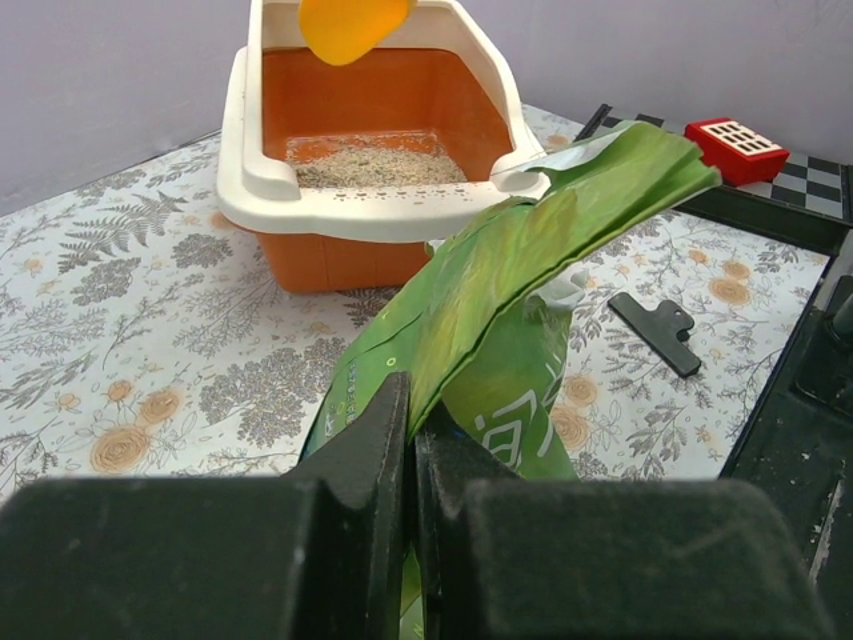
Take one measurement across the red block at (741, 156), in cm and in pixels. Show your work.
Actual size ≈ 11.3 cm
Opposite edges: (688, 127), (775, 175)
Size in the image = √((775 − 688)² + (175 − 127)²) = 99 px
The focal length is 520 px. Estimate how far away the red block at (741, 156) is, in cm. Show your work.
Distance from the camera = focal length × actual size ÷ size in the image = 520 × 11.3 ÷ 99 = 59.4 cm
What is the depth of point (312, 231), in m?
0.39
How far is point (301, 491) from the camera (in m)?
0.03
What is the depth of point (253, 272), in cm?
51.4
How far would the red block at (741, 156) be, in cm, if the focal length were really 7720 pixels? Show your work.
Distance from the camera = focal length × actual size ÷ size in the image = 7720 × 11.3 ÷ 99 = 881.2 cm
